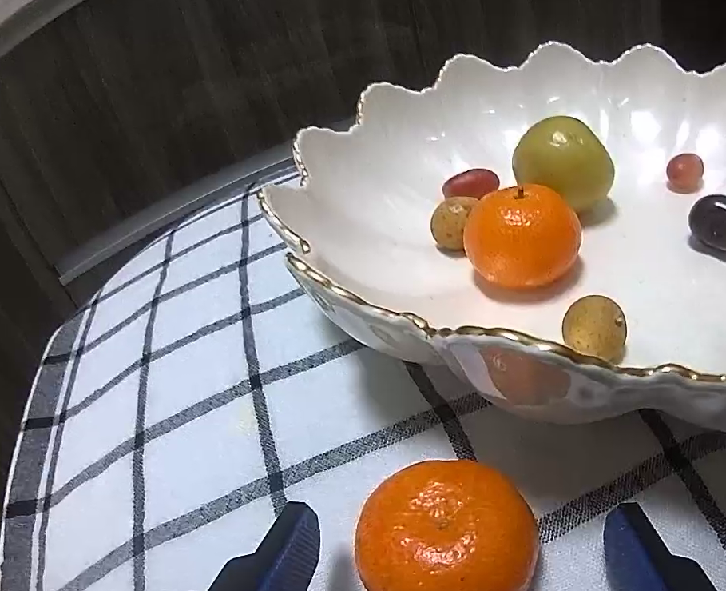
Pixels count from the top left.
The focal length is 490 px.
Tell me how far into the scene the spot at pixel <346, 385> sits, measured from the camera. Give it in inches.
7.2 inches

Tell me how far into the scene the spot at pixel <529, 213> sits, measured from the camera. Give it in inches.
6.8 inches

Tell me how far into the scene the spot at pixel <484, 32> sits, measured from the camera. Give it in inches.
24.2 inches

Tell me how far into the scene the spot at pixel <86, 508> sits, measured from the camera. Give it in inches.
6.7 inches

Tell me how far into the scene the spot at pixel <623, 2> sits, measured from the camera. Give it in inches.
24.1 inches

Tell me how far into the scene the spot at pixel <182, 277> sits, measured from the camera. Give it in inches.
11.7 inches

how far between the spot at pixel <529, 213> and the spot at pixel <182, 277>
Give it in inches.
8.5 inches

How far is it from the spot at pixel <623, 2> over to the spot at pixel <484, 32> in inches?
10.1 inches

